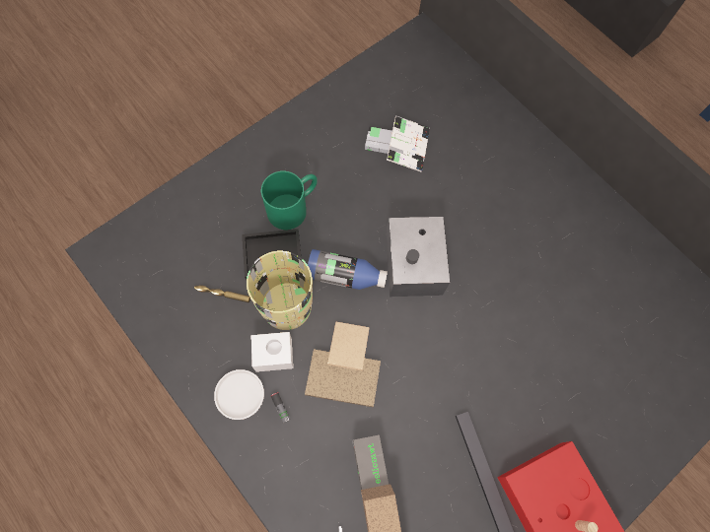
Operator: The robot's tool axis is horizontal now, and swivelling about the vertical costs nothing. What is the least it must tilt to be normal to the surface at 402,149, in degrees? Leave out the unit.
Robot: 73
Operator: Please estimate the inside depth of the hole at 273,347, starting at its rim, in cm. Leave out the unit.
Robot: 2.0
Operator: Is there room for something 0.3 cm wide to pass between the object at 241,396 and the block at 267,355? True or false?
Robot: True
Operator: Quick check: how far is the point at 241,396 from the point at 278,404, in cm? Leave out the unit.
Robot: 6.8
